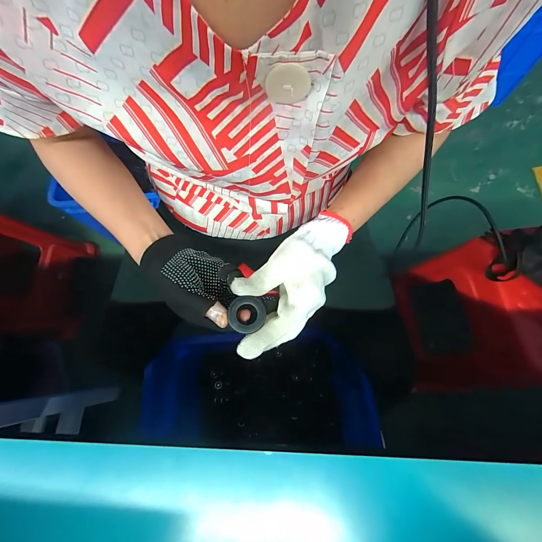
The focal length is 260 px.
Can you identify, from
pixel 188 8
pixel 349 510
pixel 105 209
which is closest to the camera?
pixel 188 8

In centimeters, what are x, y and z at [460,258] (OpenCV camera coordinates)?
(39.9, -2.7, 54.0)

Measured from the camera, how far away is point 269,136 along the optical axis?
0.21 m

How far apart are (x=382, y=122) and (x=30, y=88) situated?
0.982ft

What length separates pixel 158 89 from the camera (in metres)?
0.18

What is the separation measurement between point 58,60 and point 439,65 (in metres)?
0.26

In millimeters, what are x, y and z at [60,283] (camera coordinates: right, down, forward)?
(-762, 46, 931)

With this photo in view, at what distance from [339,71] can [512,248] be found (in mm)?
452

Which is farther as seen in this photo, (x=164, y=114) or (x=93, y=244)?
(x=93, y=244)

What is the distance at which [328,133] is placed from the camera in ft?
0.67

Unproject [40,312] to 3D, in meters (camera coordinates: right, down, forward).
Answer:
(-0.767, 0.138, 0.856)

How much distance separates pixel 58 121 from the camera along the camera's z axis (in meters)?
0.26

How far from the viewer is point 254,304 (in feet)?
0.83

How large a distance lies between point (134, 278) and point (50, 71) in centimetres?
36.2

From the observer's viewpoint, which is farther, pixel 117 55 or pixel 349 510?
pixel 349 510

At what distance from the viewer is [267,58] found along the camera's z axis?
0.15 metres

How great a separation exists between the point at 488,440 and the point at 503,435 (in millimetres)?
29

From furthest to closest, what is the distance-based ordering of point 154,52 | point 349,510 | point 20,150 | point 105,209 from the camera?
point 20,150 → point 349,510 → point 105,209 → point 154,52

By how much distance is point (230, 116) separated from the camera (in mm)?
205

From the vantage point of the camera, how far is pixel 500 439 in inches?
17.31

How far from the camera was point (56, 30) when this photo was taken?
0.527 feet

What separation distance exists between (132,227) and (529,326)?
0.65m

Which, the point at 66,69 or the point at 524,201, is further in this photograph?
the point at 524,201
